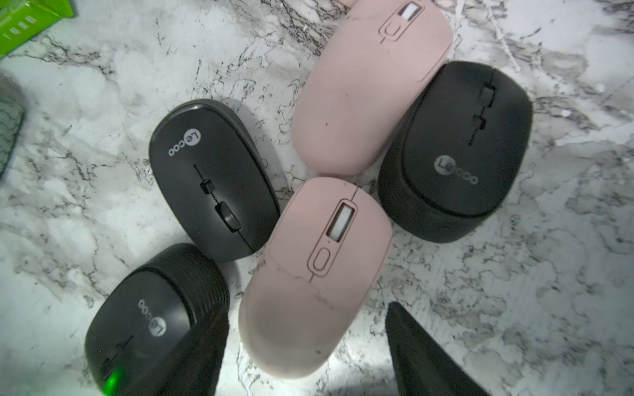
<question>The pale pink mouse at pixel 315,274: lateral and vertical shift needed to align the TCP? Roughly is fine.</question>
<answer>0 cm to the right; 1 cm up.</answer>
